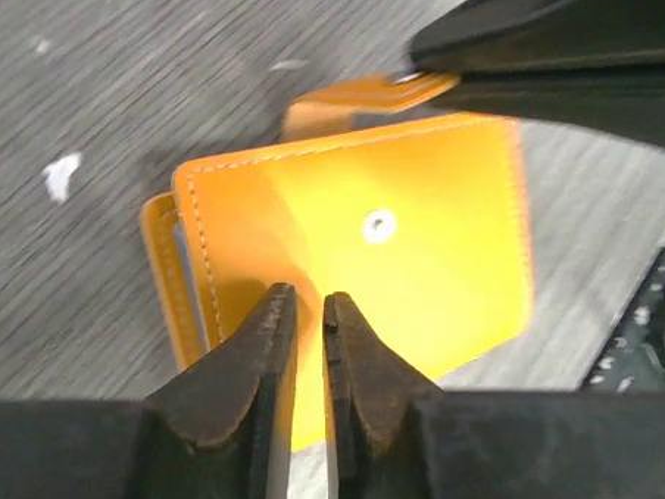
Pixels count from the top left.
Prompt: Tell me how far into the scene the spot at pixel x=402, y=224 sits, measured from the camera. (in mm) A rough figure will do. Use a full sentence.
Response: Looking through the camera, the spot at pixel x=402, y=224 is about 169mm away.

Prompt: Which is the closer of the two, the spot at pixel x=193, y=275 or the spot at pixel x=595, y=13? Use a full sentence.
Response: The spot at pixel x=193, y=275 and the spot at pixel x=595, y=13 differ in depth, and the closer of them is the spot at pixel x=595, y=13.

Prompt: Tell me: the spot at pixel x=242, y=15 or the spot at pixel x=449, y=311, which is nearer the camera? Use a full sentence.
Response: Comparing how far the spot at pixel x=242, y=15 and the spot at pixel x=449, y=311 are from the camera, the nearer is the spot at pixel x=242, y=15.

